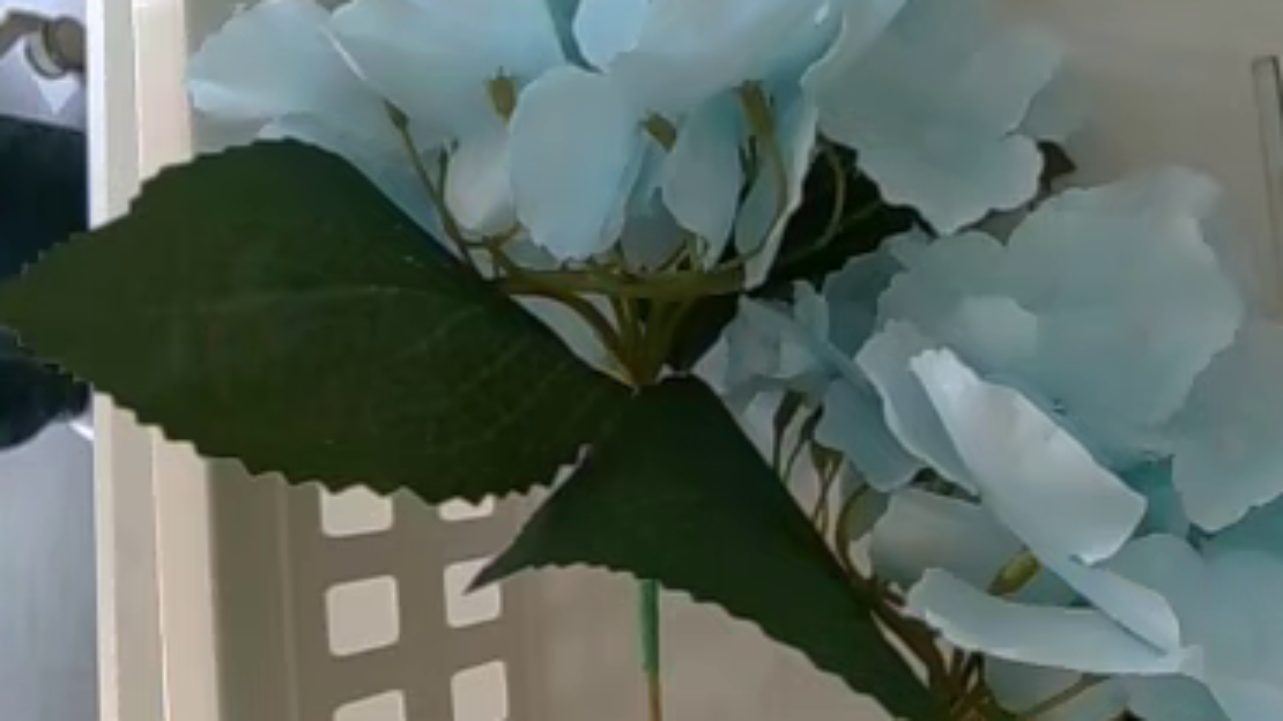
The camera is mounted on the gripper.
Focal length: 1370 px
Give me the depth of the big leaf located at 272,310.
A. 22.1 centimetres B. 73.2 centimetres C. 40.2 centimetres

A

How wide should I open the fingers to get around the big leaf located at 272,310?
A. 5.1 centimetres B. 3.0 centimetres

A

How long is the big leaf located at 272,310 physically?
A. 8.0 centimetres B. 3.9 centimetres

A

